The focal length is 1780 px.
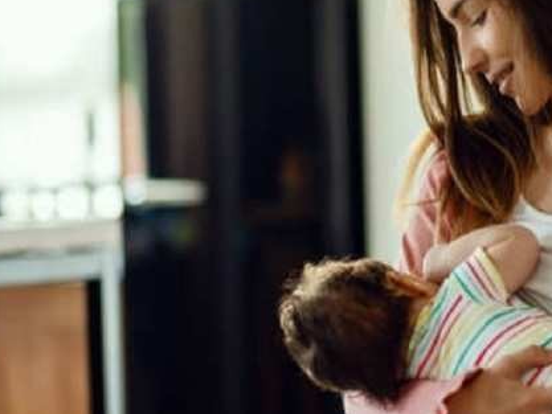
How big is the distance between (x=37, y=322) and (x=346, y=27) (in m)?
1.14

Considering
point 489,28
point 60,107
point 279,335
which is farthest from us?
point 60,107

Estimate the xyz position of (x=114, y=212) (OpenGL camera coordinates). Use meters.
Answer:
(-0.56, -0.02, -6.22)

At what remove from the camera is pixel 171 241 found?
3.95 m

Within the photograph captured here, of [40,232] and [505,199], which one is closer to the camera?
[505,199]

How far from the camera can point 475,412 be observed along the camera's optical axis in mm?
1838

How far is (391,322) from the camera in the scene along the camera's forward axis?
194 cm

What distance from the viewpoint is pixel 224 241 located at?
153 inches

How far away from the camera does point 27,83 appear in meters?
6.67

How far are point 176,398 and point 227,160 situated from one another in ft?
1.78

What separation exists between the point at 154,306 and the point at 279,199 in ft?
1.24

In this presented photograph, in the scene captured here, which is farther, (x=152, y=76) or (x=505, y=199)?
(x=152, y=76)

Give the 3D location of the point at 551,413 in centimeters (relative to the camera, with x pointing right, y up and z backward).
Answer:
(28, -21, -180)

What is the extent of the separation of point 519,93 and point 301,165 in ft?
6.25

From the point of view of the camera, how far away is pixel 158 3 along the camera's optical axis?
3909mm

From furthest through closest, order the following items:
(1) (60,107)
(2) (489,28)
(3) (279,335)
(1) (60,107) → (3) (279,335) → (2) (489,28)

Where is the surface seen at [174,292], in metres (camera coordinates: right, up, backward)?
(-0.22, -0.19, -3.94)

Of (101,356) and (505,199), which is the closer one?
(505,199)

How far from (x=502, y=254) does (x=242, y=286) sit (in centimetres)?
201

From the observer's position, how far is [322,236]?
3.88m

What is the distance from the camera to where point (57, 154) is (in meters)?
6.69

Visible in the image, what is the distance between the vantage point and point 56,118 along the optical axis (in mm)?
6669

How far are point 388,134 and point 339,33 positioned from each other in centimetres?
25
